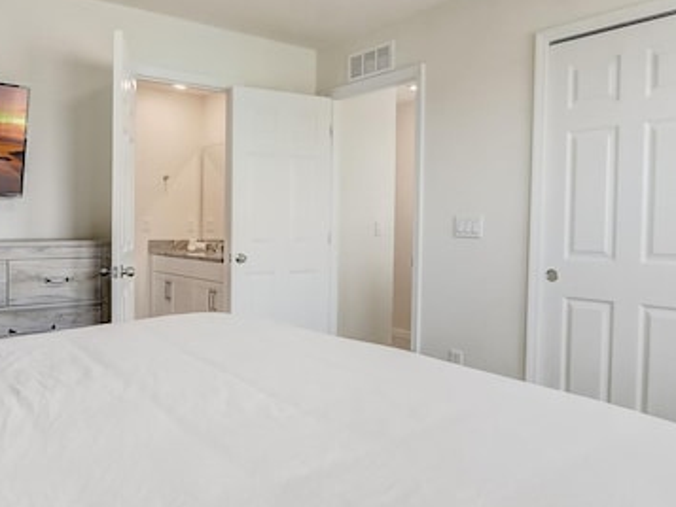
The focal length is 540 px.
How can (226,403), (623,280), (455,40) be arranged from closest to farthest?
(226,403) → (623,280) → (455,40)

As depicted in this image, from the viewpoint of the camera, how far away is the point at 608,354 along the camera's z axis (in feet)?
9.49

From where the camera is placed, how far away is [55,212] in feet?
10.0

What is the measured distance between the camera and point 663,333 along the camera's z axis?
2.74 m

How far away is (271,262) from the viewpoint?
12.5ft

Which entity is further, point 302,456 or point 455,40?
point 455,40

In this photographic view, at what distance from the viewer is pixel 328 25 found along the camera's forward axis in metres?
3.74

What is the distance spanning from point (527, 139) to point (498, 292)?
2.81 ft

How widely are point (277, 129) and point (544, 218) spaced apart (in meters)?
1.81

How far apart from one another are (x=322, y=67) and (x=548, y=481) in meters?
3.84

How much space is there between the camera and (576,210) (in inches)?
116

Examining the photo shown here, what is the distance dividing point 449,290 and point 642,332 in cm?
100

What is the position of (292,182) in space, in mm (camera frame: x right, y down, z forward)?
(-349, -521, 3906)

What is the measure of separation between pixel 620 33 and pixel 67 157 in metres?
3.02

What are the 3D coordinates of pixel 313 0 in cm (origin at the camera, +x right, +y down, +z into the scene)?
(-17, -157, 330)

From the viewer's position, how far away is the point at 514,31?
312 centimetres

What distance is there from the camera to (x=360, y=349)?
1774mm

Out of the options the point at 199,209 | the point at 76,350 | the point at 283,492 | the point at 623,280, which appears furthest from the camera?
the point at 199,209

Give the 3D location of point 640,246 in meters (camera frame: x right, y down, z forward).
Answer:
(1.36, -0.04, 2.77)

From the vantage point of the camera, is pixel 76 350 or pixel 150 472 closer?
pixel 150 472

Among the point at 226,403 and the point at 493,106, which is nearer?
the point at 226,403

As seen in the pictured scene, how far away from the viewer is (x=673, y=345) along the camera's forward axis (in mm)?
2711

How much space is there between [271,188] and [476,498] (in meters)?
3.10
